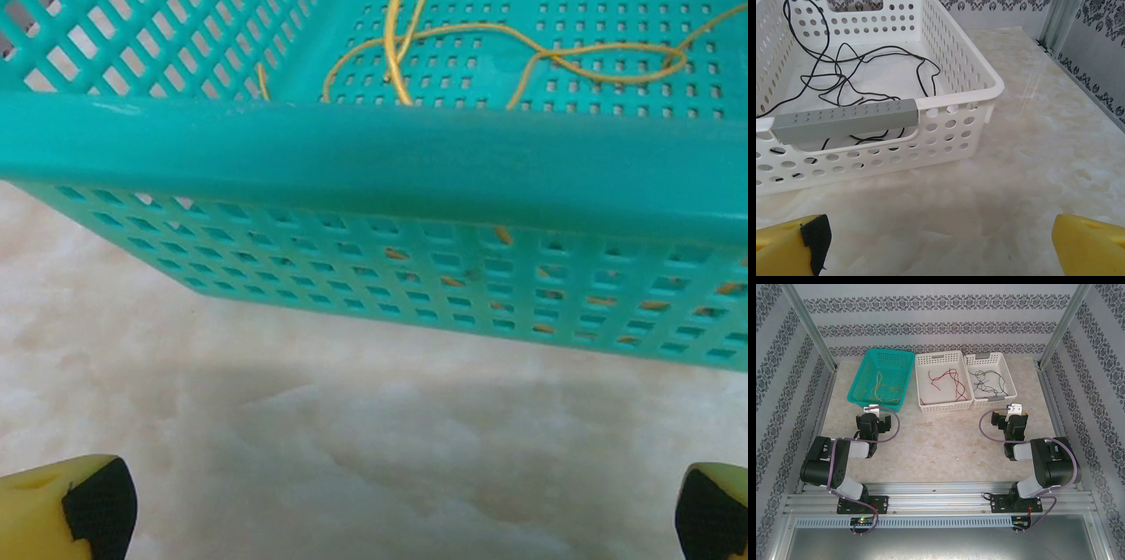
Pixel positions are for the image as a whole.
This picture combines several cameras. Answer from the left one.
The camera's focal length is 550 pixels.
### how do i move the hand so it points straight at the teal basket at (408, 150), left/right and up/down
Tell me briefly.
About 0.0 centimetres to the right and 5.8 centimetres up.

